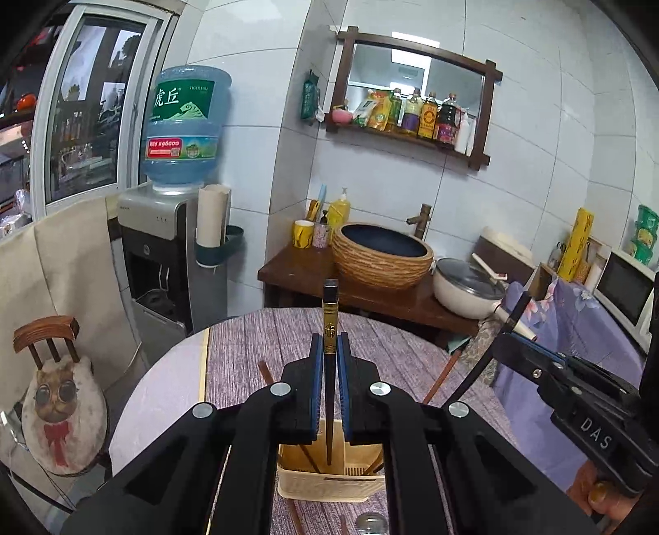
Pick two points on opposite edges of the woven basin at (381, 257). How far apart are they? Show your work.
Real size ≈ 34.7 cm
Opposite edges: (331, 243), (427, 270)
Size in the image = √((427 − 331)² + (270 − 243)²) = 100 px
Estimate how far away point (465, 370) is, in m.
0.55
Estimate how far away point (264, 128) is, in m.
0.70
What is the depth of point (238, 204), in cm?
82.9
